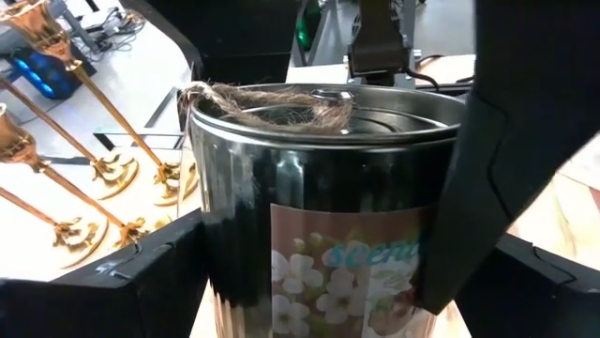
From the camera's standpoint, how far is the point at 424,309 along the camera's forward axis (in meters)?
0.076

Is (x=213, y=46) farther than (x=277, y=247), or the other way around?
(x=213, y=46)

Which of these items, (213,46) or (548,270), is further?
(213,46)

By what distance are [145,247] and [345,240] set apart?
1.90 inches

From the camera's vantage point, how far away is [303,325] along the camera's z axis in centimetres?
7.1

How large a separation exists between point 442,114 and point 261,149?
6.4cm

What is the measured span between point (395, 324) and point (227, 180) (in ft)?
0.173

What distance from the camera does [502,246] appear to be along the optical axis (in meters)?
0.073

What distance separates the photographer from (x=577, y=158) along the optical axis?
37.5 centimetres

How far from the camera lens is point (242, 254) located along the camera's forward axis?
0.237 feet

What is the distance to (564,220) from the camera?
337mm

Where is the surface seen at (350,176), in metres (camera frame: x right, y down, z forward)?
(0.009, 0.001, 0.058)

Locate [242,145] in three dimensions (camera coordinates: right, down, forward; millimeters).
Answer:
(-12, -5, 62)

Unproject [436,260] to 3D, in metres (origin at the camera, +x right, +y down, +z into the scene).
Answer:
(0.030, 0.020, 0.067)

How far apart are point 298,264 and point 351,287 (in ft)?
0.042

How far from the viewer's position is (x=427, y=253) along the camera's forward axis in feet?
0.224

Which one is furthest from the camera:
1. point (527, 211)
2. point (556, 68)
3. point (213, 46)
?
point (527, 211)

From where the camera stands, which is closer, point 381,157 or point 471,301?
point 381,157

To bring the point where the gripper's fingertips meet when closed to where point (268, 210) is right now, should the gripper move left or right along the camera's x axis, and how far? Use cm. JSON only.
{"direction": "left", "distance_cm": 1.7}

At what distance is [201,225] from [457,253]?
67mm

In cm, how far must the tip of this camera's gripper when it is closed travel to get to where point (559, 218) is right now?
36.5

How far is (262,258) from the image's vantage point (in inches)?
2.74

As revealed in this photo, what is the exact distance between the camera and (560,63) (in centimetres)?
4.0

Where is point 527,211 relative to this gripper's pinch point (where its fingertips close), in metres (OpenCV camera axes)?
(0.254, 0.027, 0.242)

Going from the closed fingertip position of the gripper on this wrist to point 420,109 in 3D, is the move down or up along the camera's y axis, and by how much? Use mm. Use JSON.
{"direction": "up", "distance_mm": 40}

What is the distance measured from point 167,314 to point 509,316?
8.0 centimetres

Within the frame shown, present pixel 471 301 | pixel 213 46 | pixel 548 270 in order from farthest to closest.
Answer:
pixel 213 46 > pixel 471 301 > pixel 548 270
